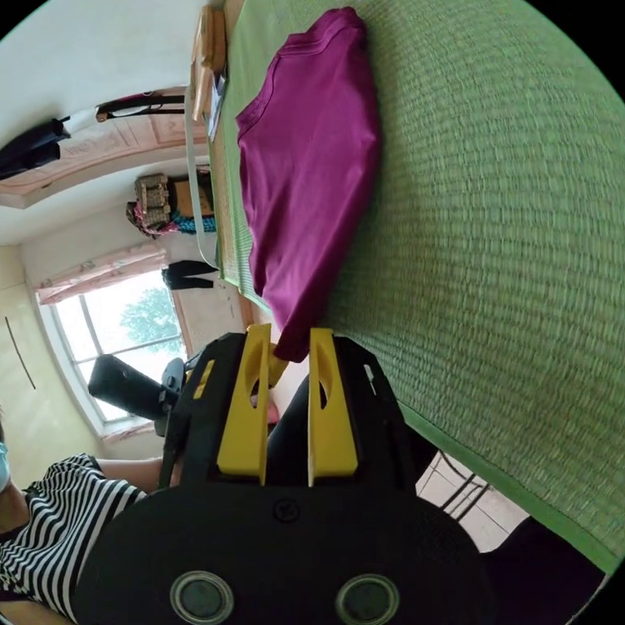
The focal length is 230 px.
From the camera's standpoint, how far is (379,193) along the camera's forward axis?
0.667 ft

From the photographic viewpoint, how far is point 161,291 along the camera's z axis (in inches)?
138.83

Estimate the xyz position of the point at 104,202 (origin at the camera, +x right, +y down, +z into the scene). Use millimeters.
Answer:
(-2899, -1690, 2215)

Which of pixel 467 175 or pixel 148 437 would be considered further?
pixel 148 437

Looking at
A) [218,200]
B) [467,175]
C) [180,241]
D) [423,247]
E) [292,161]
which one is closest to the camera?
[467,175]

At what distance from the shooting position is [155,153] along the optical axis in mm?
1800

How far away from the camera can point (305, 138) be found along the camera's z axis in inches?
10.23

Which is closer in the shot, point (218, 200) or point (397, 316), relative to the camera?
point (397, 316)

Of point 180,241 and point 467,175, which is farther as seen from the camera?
point 180,241

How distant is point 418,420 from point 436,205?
7.45 inches

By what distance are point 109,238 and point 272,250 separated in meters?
3.97

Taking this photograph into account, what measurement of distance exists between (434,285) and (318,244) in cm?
16.4

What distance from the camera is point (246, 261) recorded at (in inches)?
26.66

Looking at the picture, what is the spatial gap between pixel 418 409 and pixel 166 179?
3261 mm

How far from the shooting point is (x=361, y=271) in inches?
9.69

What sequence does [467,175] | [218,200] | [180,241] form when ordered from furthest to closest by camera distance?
[180,241], [218,200], [467,175]

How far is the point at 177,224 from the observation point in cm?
258.9

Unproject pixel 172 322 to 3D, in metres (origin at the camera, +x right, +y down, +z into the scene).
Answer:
(-2.634, 0.145, 3.808)

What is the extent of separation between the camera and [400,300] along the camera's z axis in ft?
0.67

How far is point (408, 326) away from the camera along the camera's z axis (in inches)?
7.85

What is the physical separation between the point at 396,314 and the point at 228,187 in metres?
0.82

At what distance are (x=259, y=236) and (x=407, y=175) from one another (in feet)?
1.07

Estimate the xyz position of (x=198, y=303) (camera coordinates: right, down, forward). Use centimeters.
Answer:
(-203.9, -18.7, 379.6)
